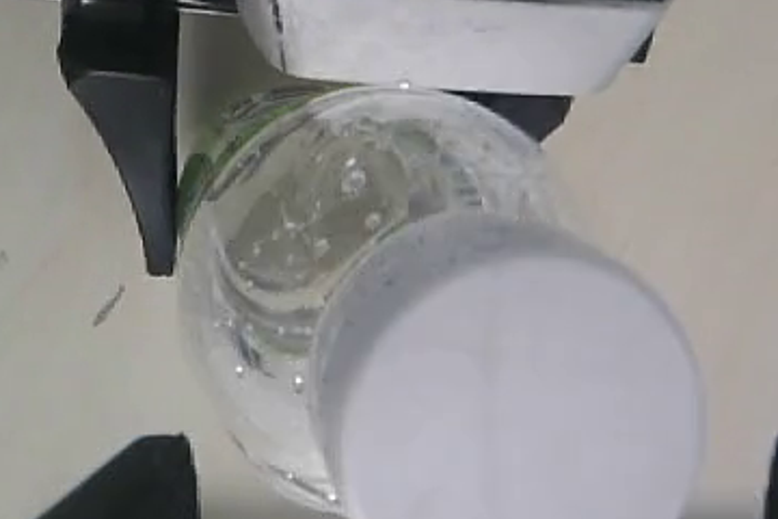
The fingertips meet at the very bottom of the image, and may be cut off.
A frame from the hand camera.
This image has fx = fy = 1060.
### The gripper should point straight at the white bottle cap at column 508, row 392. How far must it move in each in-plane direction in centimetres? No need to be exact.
right: 0 centimetres, up: 2 centimetres

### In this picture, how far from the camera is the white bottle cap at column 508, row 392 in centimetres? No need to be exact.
11 centimetres

